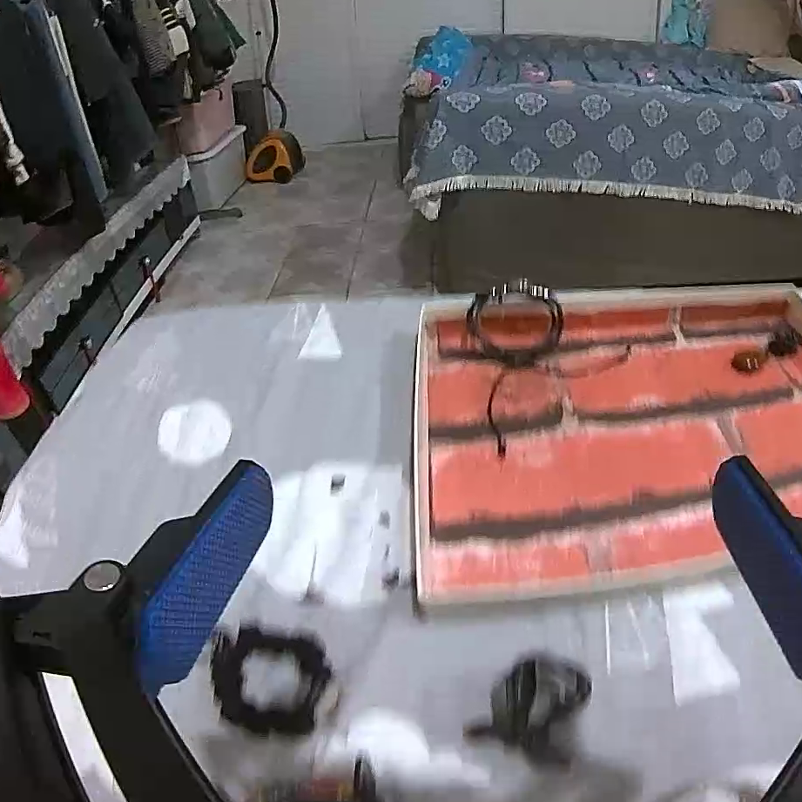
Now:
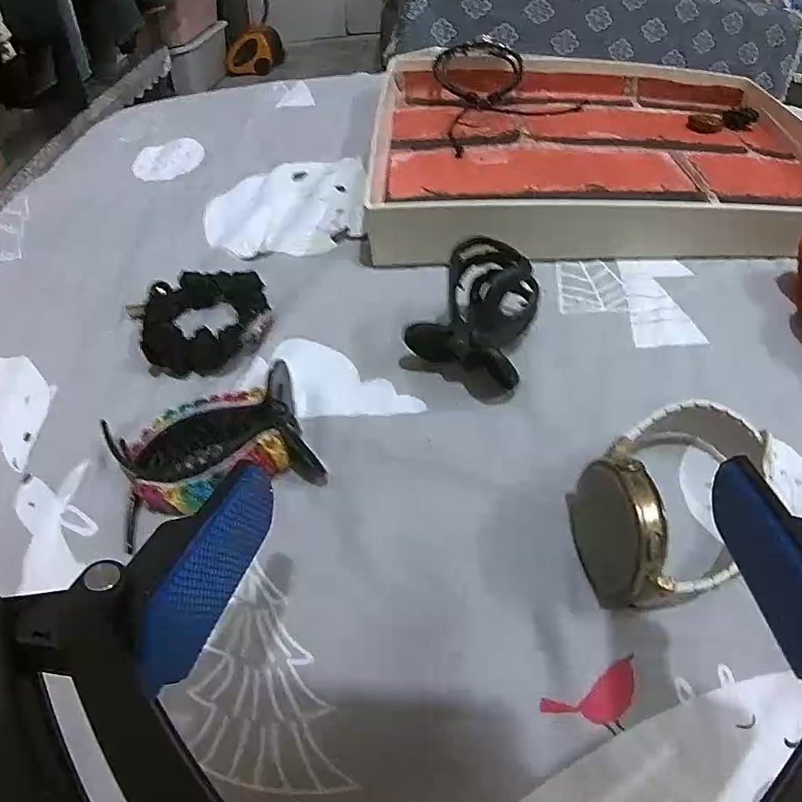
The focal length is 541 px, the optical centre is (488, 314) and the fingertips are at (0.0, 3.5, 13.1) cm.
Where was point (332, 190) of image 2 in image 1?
[375, 519]
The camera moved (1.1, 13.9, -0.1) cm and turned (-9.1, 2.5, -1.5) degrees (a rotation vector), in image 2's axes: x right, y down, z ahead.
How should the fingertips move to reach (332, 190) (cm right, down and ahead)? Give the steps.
In image 1: (375, 519)
Lens distortion: too large to triangulate
Depth by eye ≈ 29.9 cm
Right of the camera ≈ -9.1 cm
Down from the camera ≈ -7.2 cm
From the fingertips = (right, down, depth) − fingertips = (-9.1, -7.2, 29.9) − (0.0, 3.5, 13.1) = (-9.1, -10.7, 16.8) cm
Between the fingers? no
